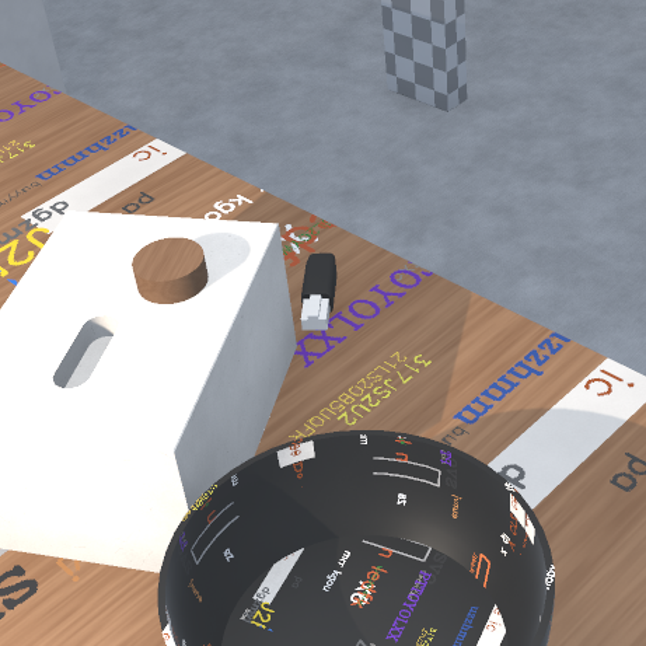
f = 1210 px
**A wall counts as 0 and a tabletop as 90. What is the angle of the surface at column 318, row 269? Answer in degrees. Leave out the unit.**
90

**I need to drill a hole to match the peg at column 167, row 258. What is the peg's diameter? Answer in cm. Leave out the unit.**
2.9

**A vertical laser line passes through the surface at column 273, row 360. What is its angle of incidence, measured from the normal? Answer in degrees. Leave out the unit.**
90

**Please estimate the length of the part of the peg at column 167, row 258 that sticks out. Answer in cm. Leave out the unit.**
1.1

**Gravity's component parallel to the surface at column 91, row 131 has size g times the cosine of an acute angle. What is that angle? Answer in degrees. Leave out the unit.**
90

